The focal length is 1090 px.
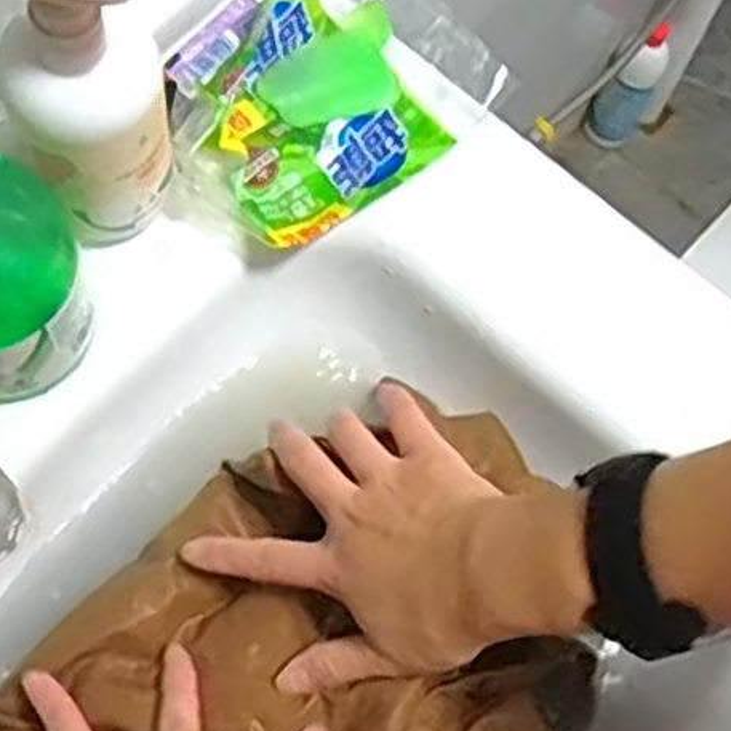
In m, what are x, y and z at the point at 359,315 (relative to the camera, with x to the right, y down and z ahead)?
(-0.004, -0.024, 0.560)

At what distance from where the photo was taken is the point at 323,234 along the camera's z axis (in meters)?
0.513

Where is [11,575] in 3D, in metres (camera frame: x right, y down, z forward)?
(-0.173, 0.103, 0.518)

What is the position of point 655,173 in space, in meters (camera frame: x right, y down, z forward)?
(0.396, -0.260, 1.553)

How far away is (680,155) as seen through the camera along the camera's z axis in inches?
61.35

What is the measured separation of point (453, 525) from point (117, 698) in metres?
0.182

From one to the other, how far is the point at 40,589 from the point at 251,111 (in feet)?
0.829

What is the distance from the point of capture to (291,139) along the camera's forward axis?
0.534 metres

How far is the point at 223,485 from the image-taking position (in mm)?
516

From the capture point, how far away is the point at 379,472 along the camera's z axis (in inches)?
18.02

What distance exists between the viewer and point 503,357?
20.73 inches

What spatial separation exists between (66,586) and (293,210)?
0.212m

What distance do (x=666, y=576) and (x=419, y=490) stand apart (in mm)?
124

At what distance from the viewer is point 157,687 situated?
473mm

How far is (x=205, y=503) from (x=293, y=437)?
6.1cm

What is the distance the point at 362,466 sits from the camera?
18.24 inches

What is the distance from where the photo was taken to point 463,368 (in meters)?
0.540

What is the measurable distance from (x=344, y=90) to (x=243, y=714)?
302 millimetres
